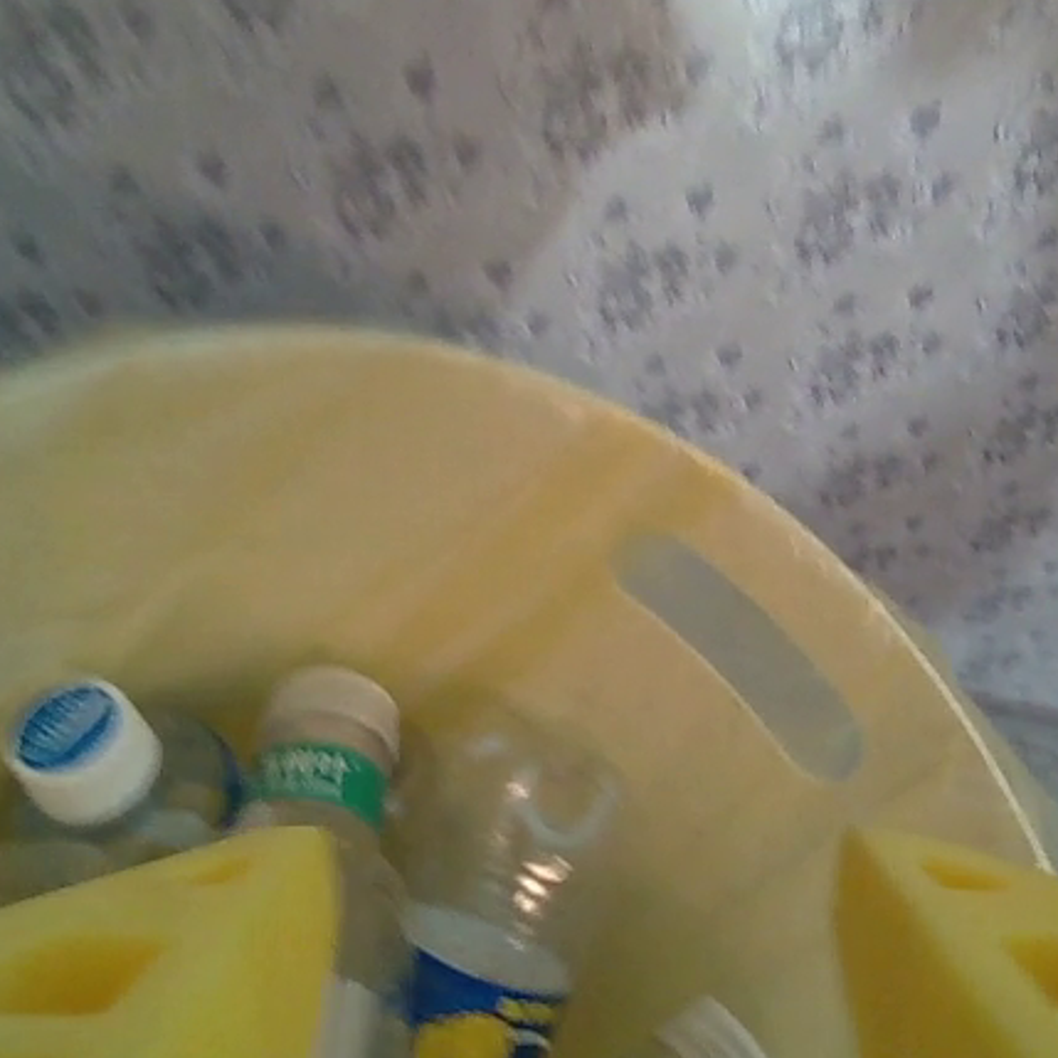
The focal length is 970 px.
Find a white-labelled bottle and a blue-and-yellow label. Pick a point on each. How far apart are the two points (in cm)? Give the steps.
White-labelled bottle: pixel (144, 787), depth ~ 25.2 cm
Blue-and-yellow label: pixel (484, 1034), depth ~ 26.2 cm
Offset across the image ~ 11.3 cm
Depth offset = 26.2 - 25.2 = 1.0 cm
Distance = sqrt(offset across the image**2 + depth offset**2) = sqrt(11.3**2 + 1.0**2) = 11.3 cm
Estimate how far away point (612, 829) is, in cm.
29.6
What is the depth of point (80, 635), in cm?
23.7
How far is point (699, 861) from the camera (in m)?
0.298
